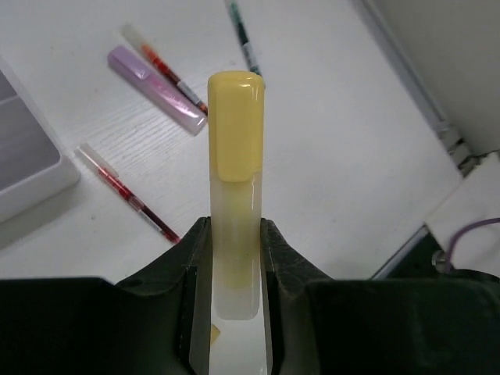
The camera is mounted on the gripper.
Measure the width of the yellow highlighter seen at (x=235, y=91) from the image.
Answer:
0.024m
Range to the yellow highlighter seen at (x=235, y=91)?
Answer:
0.127m
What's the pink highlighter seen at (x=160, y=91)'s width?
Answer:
0.026m
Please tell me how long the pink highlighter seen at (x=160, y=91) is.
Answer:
0.118m
